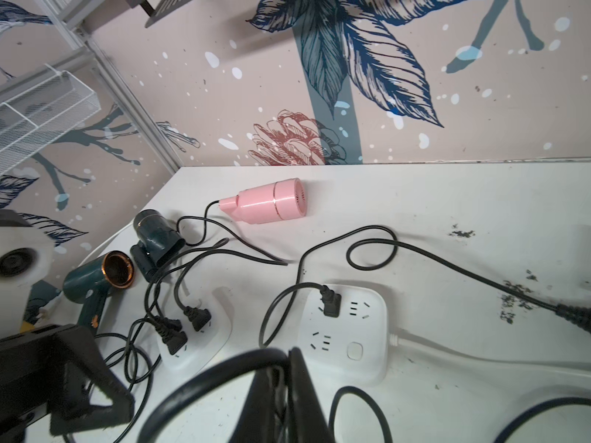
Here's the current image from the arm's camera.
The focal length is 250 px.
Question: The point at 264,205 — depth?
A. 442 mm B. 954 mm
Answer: A

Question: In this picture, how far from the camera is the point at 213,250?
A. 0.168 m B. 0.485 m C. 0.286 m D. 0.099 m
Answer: B

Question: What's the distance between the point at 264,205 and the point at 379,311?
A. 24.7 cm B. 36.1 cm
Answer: A

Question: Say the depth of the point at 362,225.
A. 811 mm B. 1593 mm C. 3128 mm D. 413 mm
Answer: D

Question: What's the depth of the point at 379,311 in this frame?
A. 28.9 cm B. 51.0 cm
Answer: A

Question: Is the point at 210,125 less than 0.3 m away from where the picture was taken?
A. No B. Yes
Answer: A

